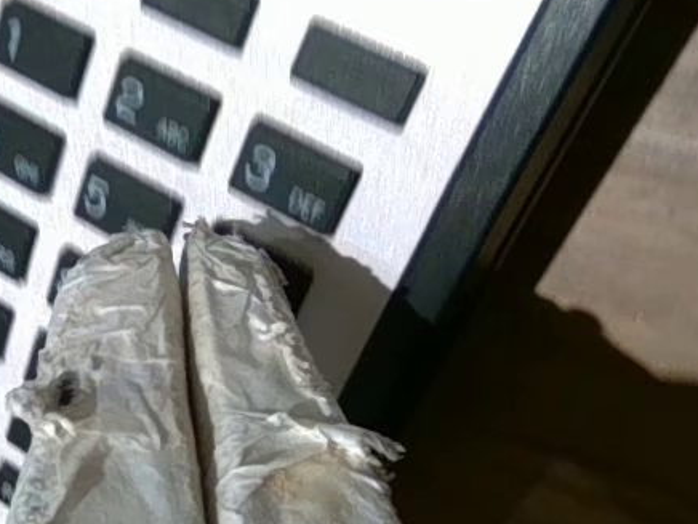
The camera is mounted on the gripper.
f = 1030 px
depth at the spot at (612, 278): 6.7 in
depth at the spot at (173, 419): 3.6 in
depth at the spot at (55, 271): 5.9 in
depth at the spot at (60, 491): 3.3 in
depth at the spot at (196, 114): 5.3 in
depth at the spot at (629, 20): 4.9 in
